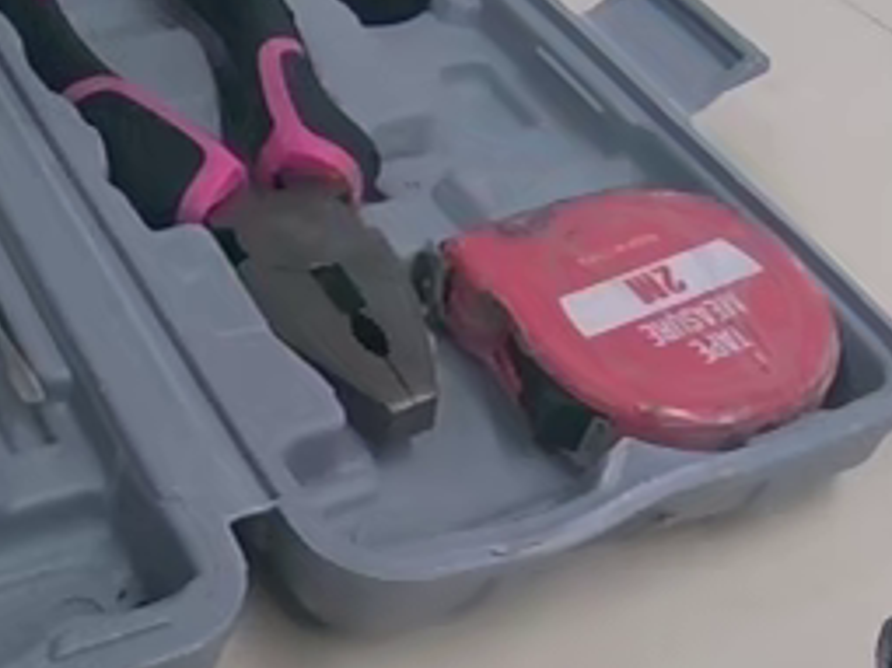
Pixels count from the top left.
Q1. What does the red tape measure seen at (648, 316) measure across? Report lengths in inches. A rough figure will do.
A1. About 3 inches, judging by the image.

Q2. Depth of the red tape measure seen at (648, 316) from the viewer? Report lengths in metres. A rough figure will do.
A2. Somewhere near 0.23 metres.

